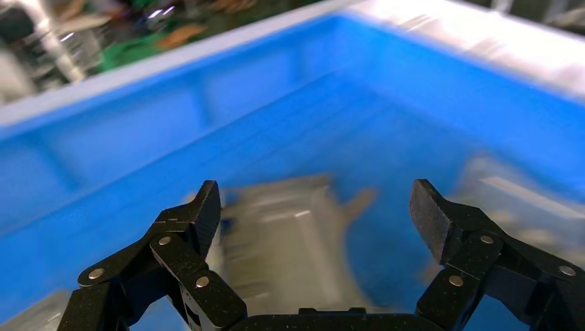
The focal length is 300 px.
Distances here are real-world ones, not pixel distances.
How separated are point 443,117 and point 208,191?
24.5 cm

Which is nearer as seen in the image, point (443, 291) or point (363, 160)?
point (443, 291)

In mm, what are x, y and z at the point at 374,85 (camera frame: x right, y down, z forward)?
(90, -93, 330)

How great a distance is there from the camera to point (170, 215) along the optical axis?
124 mm

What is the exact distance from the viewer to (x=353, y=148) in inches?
10.66

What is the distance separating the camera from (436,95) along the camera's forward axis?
0.288 m

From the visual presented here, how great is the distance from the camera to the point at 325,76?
348mm

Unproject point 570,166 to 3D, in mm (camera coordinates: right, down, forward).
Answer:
(218, -2, 234)

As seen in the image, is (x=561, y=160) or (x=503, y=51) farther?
(x=503, y=51)

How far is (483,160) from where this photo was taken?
0.842 ft

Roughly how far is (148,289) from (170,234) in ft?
0.065

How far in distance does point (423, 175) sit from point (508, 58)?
292 millimetres

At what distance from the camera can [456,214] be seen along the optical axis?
12.3 cm

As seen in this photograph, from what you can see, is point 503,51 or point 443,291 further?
point 503,51

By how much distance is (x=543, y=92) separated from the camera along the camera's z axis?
229mm

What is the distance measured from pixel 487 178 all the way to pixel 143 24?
2.550 metres

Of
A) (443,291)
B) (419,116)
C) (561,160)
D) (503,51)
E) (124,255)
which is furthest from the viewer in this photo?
(503,51)

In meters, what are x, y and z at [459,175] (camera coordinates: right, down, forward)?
(0.138, 0.005, 0.247)

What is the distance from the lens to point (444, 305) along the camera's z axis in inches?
2.95

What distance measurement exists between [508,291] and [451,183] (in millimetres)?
156

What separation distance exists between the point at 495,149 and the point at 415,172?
0.081m

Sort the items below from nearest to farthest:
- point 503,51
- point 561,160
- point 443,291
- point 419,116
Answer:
point 443,291
point 561,160
point 419,116
point 503,51

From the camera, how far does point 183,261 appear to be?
95 millimetres
